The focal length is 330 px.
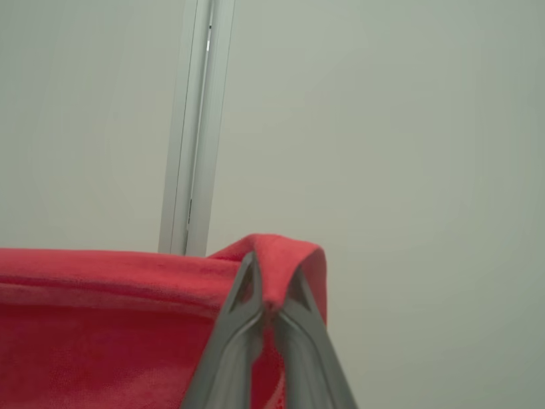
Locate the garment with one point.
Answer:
(2, 336)

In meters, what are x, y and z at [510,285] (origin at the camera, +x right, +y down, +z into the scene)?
(0.312, 0.106, 0.426)

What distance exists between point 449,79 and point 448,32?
60 millimetres

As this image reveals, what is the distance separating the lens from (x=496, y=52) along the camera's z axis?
0.436 m

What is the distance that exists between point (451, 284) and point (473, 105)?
23.4 centimetres

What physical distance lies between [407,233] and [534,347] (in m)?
0.224

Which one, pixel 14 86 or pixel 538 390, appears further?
pixel 14 86

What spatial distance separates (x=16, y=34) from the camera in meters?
0.498

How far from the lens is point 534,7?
43.3 centimetres

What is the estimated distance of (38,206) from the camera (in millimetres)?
485

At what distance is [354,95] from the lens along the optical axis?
45.3 cm

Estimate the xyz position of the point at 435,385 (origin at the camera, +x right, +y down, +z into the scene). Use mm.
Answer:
(220, 244, 428)

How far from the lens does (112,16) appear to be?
48.7 cm

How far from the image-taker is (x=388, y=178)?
44.5cm

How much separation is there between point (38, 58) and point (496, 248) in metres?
0.708

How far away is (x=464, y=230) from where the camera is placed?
434mm

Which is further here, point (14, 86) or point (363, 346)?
point (14, 86)
